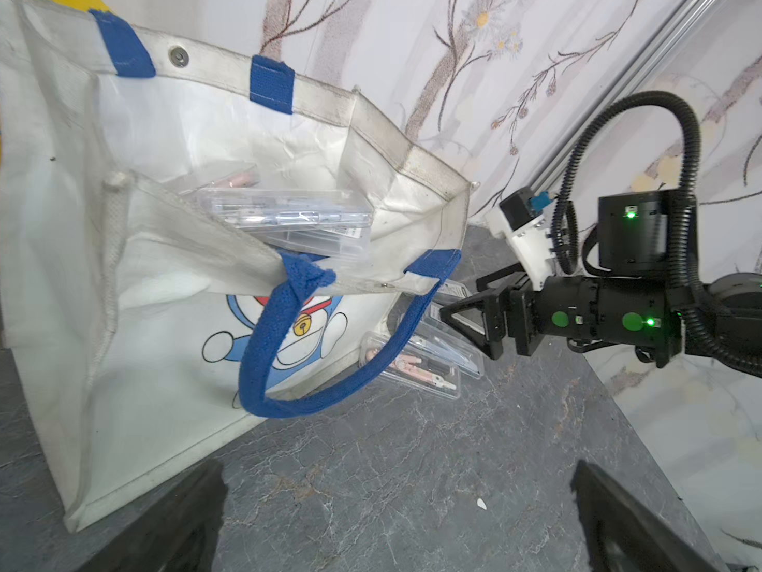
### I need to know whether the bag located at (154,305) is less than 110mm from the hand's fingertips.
No.

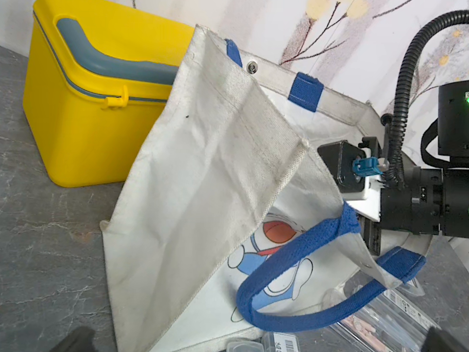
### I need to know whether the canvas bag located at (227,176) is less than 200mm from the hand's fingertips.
Yes.

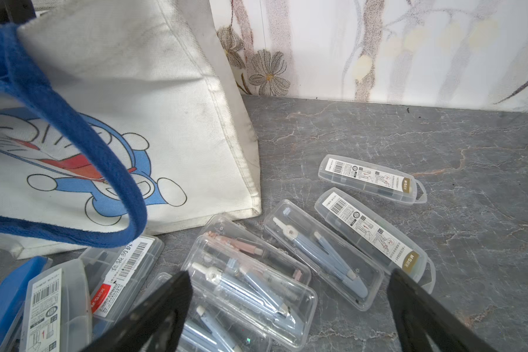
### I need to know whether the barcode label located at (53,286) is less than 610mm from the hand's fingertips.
Yes.

